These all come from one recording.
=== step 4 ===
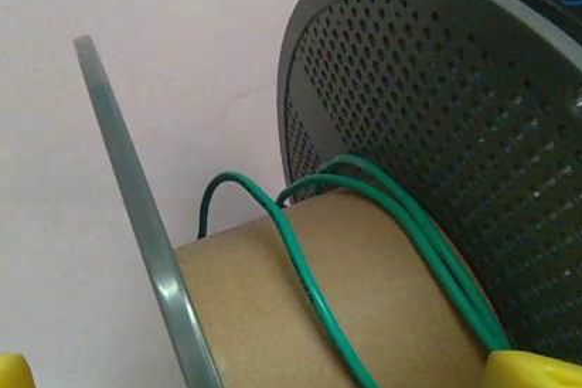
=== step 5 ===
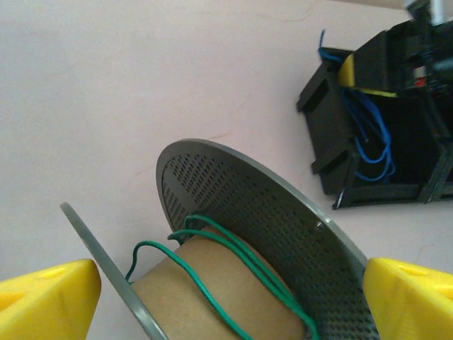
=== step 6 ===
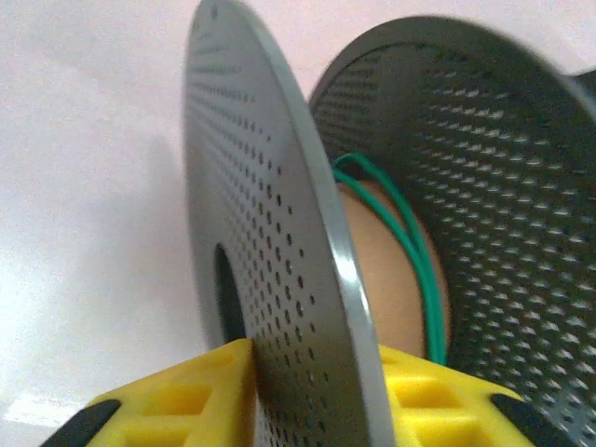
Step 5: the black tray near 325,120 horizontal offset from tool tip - 11 cm to the right.
